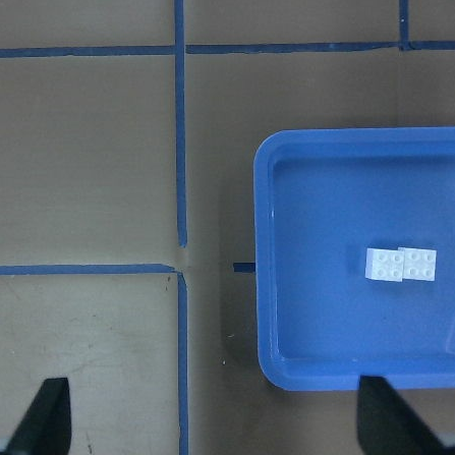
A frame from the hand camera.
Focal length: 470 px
How far must the jaws travel forward to reach the level of the blue tray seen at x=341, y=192, in mm? Just the number. Answer: 364
In the gripper's frame, what is the left/right and up/down move toward the blue tray, in mm? Answer: 161 to the right; 38 up
